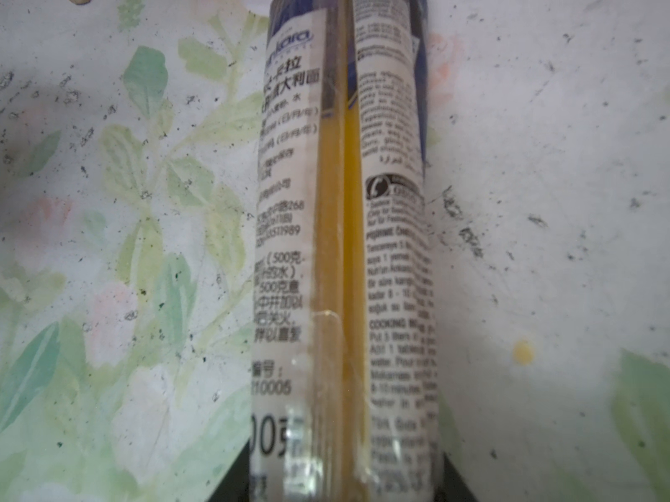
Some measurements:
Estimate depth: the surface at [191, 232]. Around 6 inches.
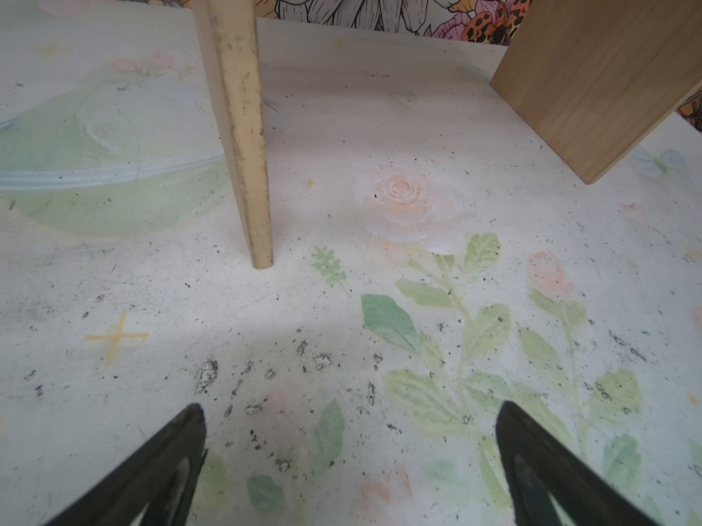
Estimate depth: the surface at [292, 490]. Around 6 inches.
